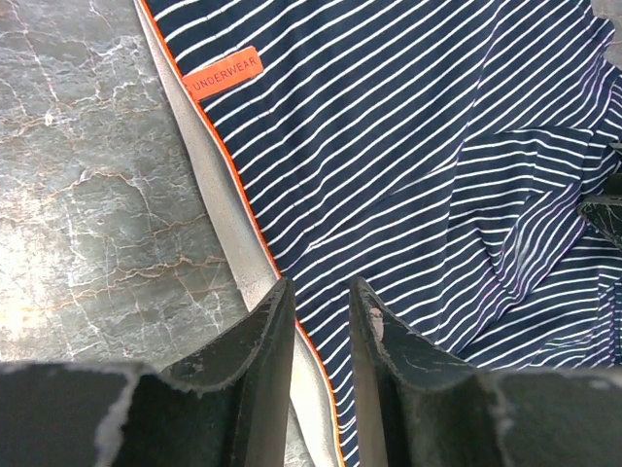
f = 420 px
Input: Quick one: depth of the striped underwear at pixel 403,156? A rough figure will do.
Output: 193 mm
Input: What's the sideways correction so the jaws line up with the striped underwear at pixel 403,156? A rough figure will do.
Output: 38 mm right
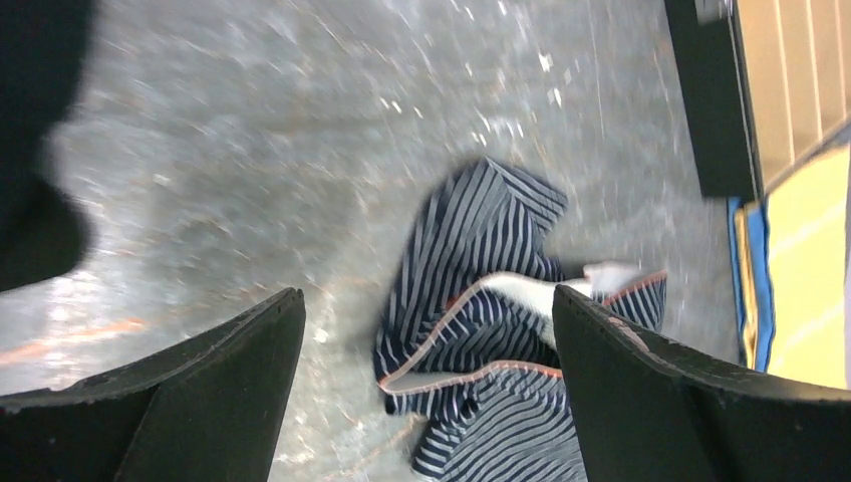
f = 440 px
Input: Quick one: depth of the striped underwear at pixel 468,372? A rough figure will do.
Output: 241 mm
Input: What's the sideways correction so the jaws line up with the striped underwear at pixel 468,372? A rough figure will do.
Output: 22 mm right
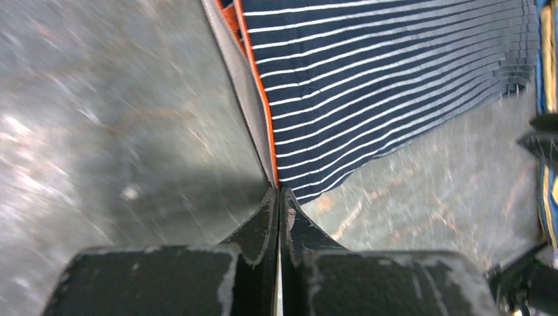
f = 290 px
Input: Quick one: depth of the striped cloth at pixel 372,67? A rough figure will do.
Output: 173 mm
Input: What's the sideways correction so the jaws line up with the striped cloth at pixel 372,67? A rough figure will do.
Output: 57 mm right
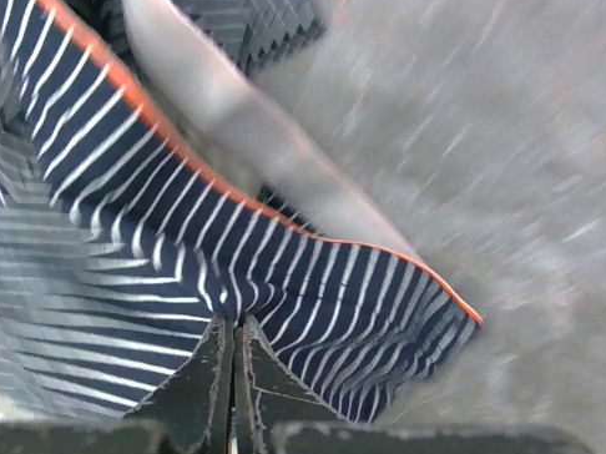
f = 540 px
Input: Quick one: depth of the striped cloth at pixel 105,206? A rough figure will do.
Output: 172 mm
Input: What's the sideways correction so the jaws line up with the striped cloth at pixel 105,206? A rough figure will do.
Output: 41 mm left
